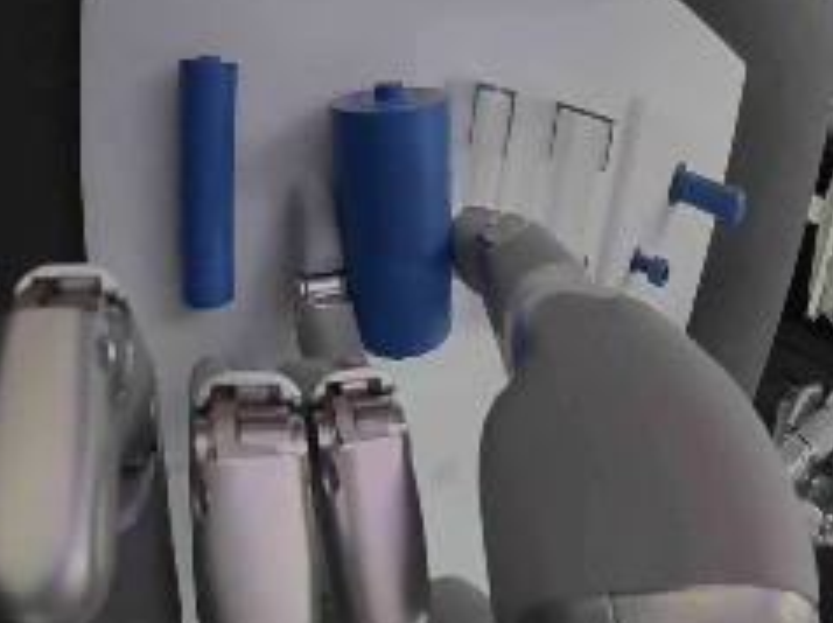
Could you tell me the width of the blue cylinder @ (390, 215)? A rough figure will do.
3 cm
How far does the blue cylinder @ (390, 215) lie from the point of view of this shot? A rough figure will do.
12 cm
